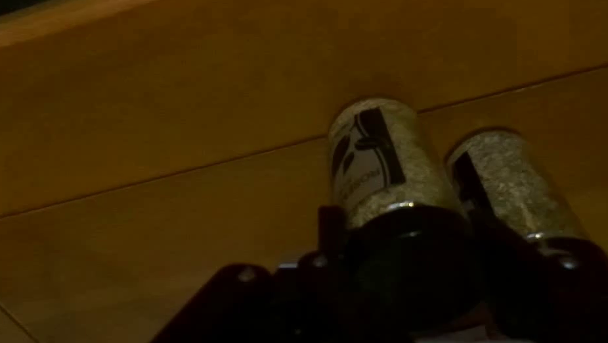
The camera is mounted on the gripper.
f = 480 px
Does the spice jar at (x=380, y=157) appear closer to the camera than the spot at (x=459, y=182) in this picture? yes
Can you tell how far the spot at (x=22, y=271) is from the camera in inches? Relative to the camera, the spot at (x=22, y=271) sits at a depth of 11.3 in.
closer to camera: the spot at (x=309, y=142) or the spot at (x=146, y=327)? Depth-wise, of the spot at (x=309, y=142) and the spot at (x=146, y=327), the nearer is the spot at (x=309, y=142).
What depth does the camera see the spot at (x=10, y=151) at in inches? The image puts the spot at (x=10, y=151) at a depth of 9.4 in.
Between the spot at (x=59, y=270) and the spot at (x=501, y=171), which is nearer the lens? For the spot at (x=501, y=171) versus the spot at (x=59, y=270), closer to the camera is the spot at (x=501, y=171).
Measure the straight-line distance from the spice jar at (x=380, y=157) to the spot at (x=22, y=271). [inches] The spice jar at (x=380, y=157) and the spot at (x=22, y=271) are 9.1 in apart.
